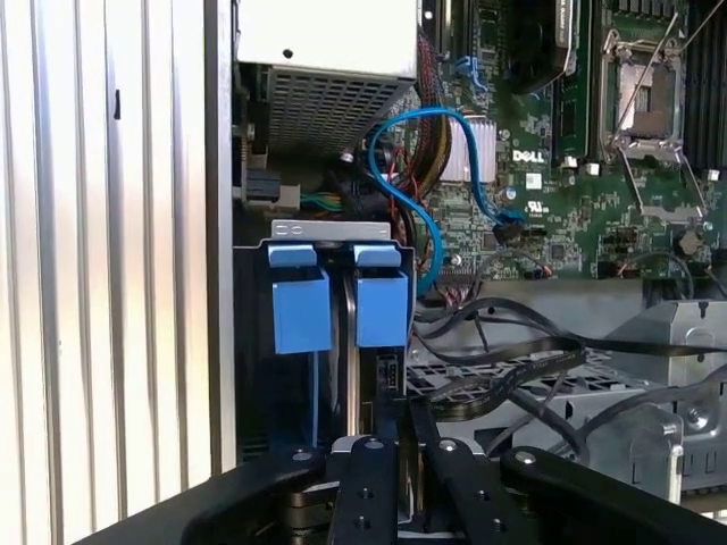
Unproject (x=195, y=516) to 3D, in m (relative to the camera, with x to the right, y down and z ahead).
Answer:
(-0.031, 0.044, 0.083)

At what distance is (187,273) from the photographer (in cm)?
30.3

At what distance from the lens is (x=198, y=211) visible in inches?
11.92

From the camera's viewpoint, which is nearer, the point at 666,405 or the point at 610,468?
the point at 610,468

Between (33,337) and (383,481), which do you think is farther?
(33,337)

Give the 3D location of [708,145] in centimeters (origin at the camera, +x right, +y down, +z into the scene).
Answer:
(28.0, -10.8, 36.0)

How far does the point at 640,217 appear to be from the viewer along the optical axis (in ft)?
1.188

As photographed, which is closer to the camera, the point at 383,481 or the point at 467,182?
the point at 383,481

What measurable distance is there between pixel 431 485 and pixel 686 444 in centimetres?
26.7

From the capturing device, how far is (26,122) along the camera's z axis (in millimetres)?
272

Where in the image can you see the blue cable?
(426, 217)

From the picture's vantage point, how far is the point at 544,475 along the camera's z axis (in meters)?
0.097

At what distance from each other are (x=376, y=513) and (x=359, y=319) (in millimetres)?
91

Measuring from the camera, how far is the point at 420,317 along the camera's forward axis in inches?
12.43

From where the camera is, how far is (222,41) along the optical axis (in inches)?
5.50

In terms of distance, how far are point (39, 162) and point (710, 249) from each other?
0.511 m

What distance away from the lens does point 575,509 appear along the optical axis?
0.302 feet

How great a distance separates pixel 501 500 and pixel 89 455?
298 mm
